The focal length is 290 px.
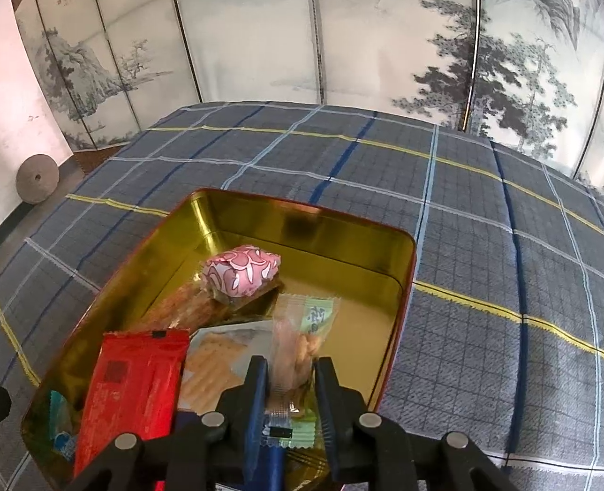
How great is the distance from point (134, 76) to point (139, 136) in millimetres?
909

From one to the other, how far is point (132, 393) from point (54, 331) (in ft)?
0.565

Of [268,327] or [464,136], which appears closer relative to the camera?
[268,327]

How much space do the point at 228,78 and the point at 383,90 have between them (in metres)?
0.570

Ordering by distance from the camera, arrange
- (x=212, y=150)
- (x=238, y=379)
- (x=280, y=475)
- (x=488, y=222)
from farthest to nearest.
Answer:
1. (x=212, y=150)
2. (x=488, y=222)
3. (x=238, y=379)
4. (x=280, y=475)

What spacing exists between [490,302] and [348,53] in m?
0.895

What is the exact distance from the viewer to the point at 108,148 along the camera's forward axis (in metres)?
1.455

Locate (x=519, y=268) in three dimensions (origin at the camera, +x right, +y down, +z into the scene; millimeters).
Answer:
(199, 12, 208)

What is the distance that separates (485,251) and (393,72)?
0.783 meters

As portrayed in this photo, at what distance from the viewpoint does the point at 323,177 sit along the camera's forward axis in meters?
0.310

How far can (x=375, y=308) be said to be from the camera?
19.2cm

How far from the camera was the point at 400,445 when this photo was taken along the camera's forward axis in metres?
0.059

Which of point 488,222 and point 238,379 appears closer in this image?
point 238,379

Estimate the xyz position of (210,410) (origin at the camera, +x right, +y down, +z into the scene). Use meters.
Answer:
(-0.042, 0.074, 0.111)

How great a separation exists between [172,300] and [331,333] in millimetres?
110

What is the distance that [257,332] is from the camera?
0.137m

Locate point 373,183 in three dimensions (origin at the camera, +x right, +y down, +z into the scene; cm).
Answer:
(7.7, -6.8, 30.0)

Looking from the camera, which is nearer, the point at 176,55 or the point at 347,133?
the point at 347,133

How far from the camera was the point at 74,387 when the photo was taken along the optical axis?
132mm

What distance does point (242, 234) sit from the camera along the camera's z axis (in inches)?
9.57

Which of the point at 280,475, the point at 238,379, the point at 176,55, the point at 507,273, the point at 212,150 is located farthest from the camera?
the point at 176,55

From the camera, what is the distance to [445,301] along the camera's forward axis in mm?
192

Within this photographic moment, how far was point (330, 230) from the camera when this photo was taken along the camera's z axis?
0.201 metres
